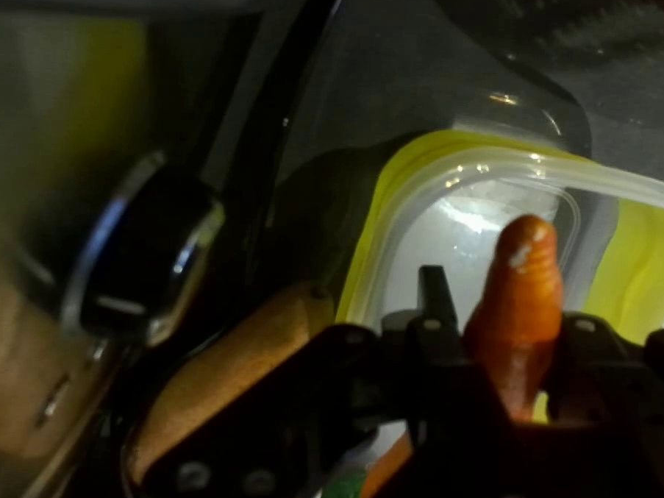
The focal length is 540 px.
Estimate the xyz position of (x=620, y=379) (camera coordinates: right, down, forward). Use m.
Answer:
(0.052, 0.024, 0.094)

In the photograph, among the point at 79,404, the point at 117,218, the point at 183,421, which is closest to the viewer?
the point at 117,218

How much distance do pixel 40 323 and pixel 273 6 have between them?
0.132m

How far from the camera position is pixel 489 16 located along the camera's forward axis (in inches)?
7.46

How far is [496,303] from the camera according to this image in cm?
12.7

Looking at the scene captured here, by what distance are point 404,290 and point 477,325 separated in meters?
0.108

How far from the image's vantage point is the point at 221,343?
0.203 m

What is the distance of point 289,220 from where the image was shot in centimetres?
21.9

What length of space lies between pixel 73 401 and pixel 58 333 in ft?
0.136

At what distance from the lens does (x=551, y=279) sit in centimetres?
12.4

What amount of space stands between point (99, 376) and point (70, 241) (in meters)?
0.080

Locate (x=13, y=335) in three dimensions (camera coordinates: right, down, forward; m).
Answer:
(-0.047, 0.013, 0.085)

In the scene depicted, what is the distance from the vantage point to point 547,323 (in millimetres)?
123

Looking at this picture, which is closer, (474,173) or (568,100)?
(474,173)

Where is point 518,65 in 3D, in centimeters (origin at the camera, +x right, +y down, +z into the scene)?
(7.0, -6.9, 19.7)

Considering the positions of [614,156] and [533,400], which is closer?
[533,400]

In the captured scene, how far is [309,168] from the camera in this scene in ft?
0.689

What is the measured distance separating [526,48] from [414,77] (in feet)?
0.143

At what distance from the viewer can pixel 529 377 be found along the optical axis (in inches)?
4.93

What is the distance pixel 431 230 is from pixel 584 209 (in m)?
0.065

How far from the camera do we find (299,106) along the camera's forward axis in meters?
0.200

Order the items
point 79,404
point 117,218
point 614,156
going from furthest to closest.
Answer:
point 614,156
point 79,404
point 117,218

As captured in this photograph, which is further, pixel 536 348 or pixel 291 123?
pixel 291 123
